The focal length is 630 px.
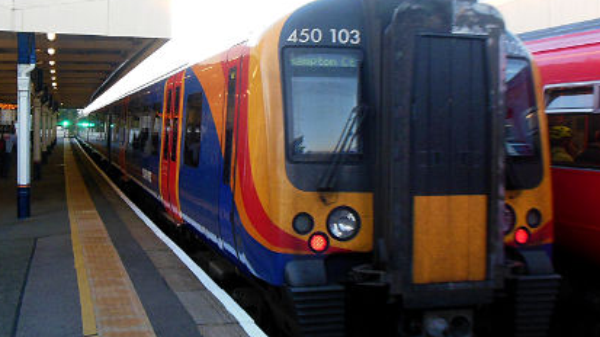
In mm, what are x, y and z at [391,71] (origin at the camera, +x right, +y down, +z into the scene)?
(614, -651, 4240)

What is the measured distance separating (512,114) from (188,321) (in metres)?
3.15

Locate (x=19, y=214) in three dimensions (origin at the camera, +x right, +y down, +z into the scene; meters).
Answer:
(-5.38, 0.87, 12.13)

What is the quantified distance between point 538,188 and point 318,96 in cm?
180

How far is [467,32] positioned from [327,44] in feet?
3.20

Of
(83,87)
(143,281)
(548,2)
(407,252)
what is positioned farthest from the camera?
(83,87)

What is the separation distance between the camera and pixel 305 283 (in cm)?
419

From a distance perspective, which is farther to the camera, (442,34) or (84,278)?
(84,278)

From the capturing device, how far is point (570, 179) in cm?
632

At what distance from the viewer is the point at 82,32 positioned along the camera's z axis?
454 inches

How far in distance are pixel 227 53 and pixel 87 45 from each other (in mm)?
9364

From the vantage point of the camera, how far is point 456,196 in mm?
4258

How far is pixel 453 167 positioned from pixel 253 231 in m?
1.54

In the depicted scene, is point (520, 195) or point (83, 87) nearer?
point (520, 195)

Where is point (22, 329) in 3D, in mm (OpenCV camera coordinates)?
(-2343, 1350, 5389)

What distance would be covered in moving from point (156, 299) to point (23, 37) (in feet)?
26.2

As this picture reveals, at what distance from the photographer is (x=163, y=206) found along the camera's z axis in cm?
1037

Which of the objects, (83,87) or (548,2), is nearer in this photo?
(548,2)

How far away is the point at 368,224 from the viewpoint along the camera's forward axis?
176 inches

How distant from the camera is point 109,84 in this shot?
26.7 meters

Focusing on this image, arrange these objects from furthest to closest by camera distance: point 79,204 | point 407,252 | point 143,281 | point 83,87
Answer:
point 83,87, point 79,204, point 143,281, point 407,252

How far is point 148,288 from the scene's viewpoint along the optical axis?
6.55m

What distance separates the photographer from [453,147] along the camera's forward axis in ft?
14.0
